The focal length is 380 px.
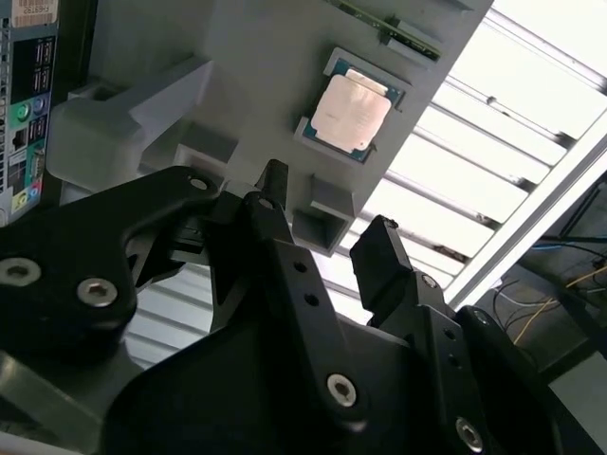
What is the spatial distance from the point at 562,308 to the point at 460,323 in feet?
5.508

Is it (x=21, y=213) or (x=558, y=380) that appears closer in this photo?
(x=21, y=213)

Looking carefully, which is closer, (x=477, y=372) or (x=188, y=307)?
(x=477, y=372)

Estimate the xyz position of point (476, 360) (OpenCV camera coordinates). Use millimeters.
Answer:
(47, 37, 101)

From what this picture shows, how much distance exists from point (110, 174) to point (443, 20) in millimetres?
208

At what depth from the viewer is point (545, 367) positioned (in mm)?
1643

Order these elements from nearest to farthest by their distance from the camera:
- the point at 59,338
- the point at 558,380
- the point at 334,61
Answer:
1. the point at 59,338
2. the point at 334,61
3. the point at 558,380

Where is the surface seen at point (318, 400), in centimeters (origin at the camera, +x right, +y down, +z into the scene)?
(0.3, 2.7, 5.8)

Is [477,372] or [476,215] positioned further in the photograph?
[476,215]

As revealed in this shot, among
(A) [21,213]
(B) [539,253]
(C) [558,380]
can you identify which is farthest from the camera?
(C) [558,380]

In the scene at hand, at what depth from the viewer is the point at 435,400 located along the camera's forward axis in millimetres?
71

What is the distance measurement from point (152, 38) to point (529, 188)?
0.964ft

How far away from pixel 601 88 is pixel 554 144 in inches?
1.70

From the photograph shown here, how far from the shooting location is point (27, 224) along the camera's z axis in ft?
0.226

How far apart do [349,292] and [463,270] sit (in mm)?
104

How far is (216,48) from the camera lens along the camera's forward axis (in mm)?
241

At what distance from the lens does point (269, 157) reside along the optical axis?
0.915 ft

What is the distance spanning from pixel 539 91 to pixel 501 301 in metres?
1.390

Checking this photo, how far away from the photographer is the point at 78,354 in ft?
0.192

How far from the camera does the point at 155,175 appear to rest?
10.1cm

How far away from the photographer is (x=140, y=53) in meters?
0.243

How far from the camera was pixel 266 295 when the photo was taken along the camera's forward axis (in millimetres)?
83

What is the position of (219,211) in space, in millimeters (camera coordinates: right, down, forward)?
(-24, -4, 110)
